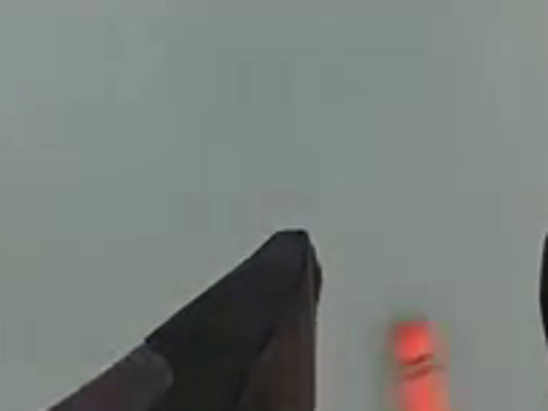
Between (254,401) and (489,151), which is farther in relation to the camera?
(489,151)

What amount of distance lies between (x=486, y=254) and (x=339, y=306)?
1.88 inches

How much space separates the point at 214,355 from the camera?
7.5 cm

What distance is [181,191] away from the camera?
23.4 cm

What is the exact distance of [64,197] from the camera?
0.226 metres

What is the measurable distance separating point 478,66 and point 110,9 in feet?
0.335

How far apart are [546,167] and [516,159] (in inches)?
0.44

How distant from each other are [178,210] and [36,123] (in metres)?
0.042

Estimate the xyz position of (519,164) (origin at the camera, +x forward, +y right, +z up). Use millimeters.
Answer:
(258, 73, 12)

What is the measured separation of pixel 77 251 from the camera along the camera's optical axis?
9.13 inches

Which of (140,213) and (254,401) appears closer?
(254,401)

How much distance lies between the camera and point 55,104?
8.61 inches

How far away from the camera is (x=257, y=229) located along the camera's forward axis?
0.243 m

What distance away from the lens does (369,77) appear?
0.237 meters

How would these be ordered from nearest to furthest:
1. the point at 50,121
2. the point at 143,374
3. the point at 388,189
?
the point at 143,374, the point at 50,121, the point at 388,189

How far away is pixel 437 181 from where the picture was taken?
0.828 feet

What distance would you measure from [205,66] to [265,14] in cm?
2.0

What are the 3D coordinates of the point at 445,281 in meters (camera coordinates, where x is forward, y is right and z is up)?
(0.264, 0.052, -0.023)

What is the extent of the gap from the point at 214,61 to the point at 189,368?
6.30 inches

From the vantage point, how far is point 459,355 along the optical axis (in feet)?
0.896

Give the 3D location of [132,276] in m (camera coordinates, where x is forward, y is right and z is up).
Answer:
(0.238, -0.036, -0.018)

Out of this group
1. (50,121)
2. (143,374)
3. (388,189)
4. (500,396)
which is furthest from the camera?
(500,396)
